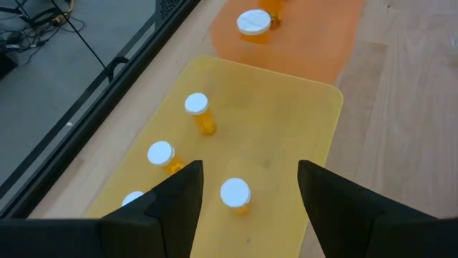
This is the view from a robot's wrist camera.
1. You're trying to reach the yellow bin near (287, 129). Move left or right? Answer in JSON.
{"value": "right"}
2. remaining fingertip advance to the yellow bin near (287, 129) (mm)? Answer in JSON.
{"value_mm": 186}
